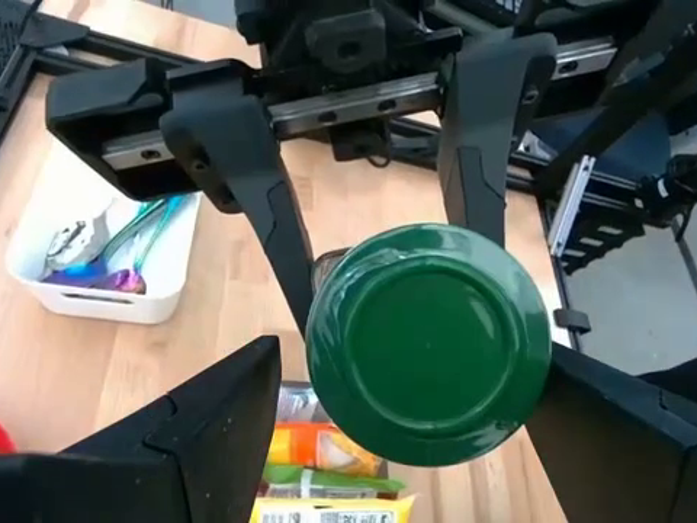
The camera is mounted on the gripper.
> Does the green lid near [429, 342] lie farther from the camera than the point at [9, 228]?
No.
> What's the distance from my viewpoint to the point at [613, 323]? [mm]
Roughly 1992 mm.
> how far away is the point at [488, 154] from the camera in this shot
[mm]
Roughly 138 mm.
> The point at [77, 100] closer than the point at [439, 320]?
No.
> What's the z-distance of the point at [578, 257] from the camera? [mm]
Roughly 905 mm.
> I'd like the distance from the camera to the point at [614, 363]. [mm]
Roughly 1879 mm.
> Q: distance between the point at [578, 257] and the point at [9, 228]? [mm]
Roughly 898 mm.
